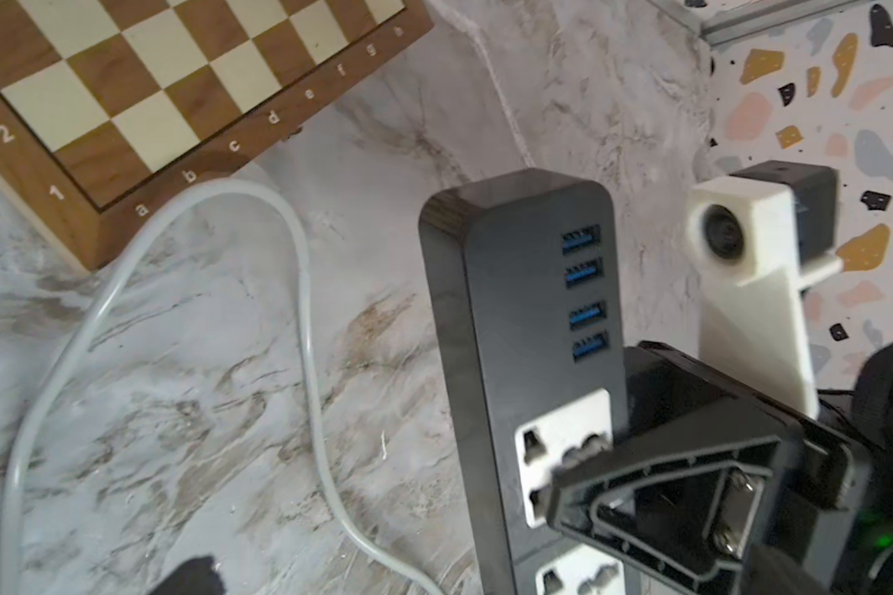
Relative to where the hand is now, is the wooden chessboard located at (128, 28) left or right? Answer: Easy: left.
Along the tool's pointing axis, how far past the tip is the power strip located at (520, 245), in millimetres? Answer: About 74 millimetres along the axis.
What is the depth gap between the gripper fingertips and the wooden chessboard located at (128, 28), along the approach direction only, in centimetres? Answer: The wooden chessboard located at (128, 28) is 20.4 centimetres ahead.
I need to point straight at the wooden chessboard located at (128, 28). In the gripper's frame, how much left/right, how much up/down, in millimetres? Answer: Aligning the claw with the wooden chessboard located at (128, 28) in the end effector's frame takes 158 millimetres left and 62 millimetres up.
